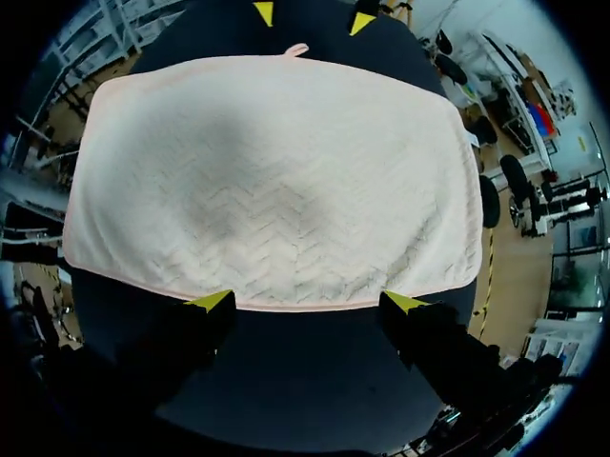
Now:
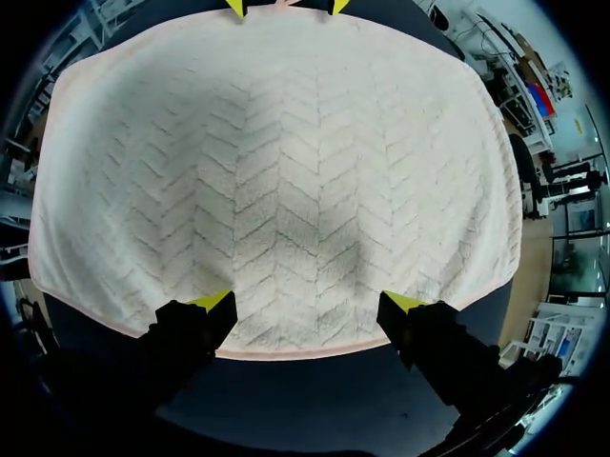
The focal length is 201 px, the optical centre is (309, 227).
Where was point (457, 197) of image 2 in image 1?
[408, 213]
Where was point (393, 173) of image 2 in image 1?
[355, 195]
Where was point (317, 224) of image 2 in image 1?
[300, 224]
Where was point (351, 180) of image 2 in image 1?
[324, 199]
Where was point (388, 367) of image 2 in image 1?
[346, 333]
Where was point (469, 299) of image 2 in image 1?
[417, 291]
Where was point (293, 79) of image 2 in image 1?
[292, 121]
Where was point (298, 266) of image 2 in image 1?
[285, 251]
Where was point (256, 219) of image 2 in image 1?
[262, 220]
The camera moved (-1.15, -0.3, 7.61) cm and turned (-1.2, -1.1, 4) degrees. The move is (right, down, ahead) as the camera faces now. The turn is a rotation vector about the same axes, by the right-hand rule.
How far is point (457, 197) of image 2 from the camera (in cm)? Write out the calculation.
Match in image 1: (408, 213)
Lens distortion: too large to triangulate
Depth by eye ≈ 14.9 cm
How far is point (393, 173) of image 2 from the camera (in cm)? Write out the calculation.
Match in image 1: (355, 195)
Lens distortion: too large to triangulate
Depth by eye ≈ 14.0 cm
